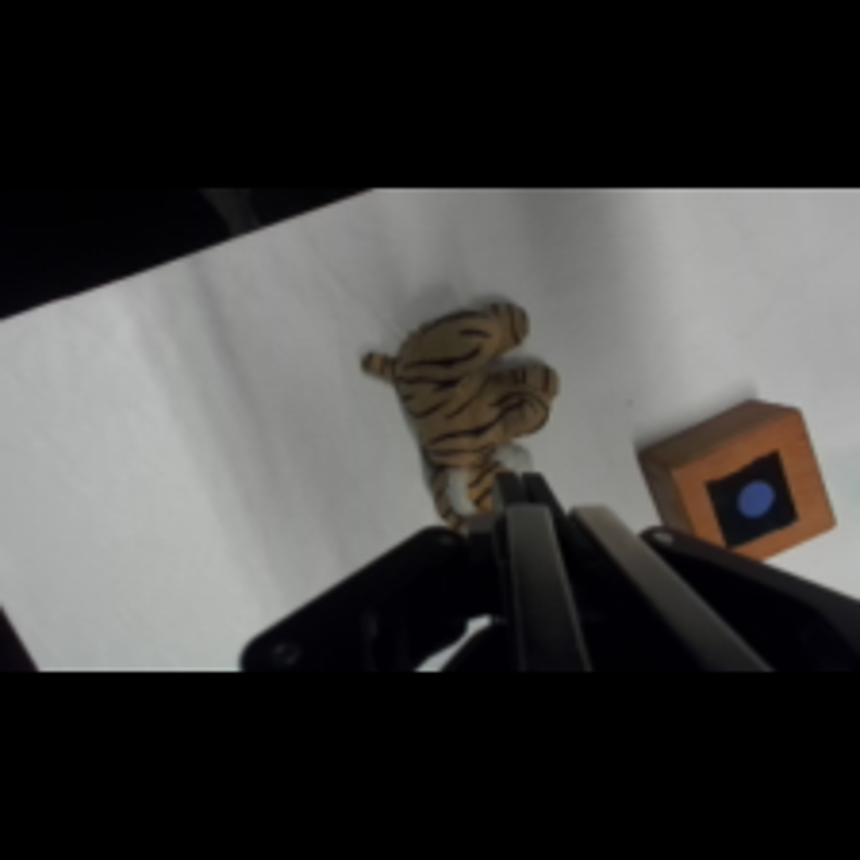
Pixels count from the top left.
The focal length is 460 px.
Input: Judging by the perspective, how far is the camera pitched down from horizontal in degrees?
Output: Approx. 80 deg.
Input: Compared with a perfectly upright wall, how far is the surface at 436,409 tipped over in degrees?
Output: Approx. 62 deg.
